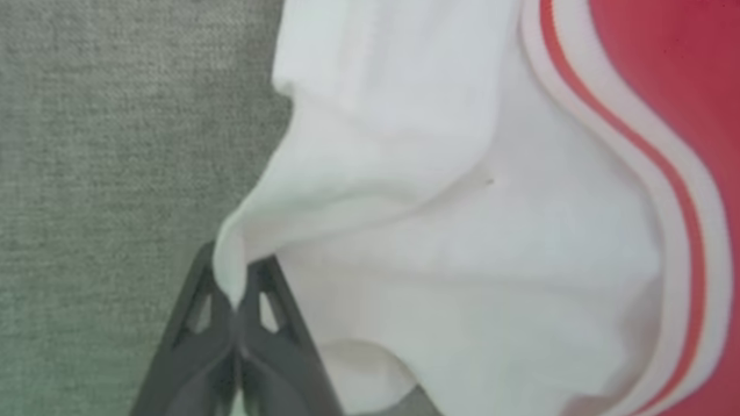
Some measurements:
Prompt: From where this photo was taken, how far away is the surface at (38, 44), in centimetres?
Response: About 9.8 cm.

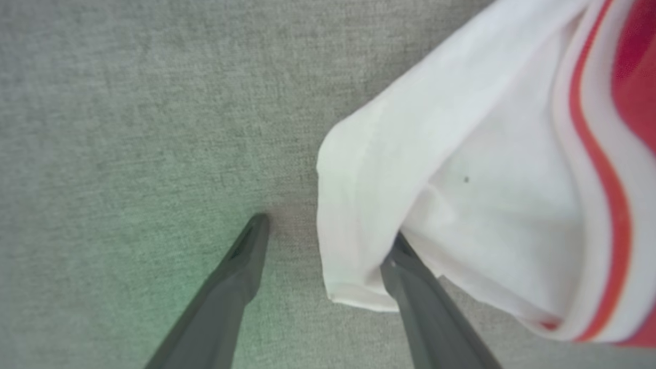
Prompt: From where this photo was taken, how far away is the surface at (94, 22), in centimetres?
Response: About 6.8 cm.

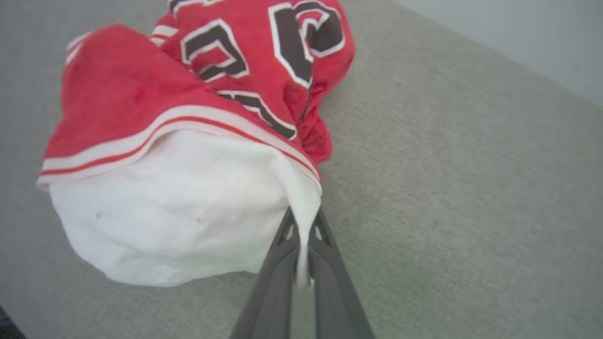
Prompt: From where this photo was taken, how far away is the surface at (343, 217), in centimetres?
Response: About 16.5 cm.

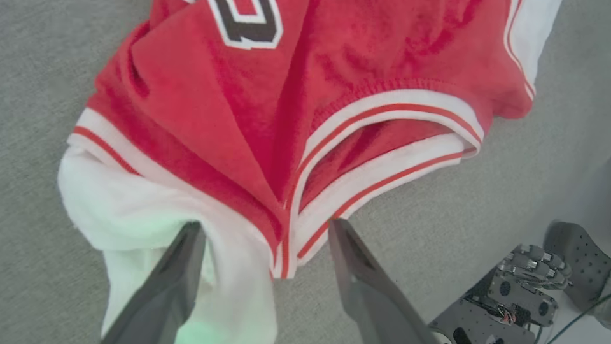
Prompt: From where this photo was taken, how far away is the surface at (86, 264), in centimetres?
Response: About 14.0 cm.

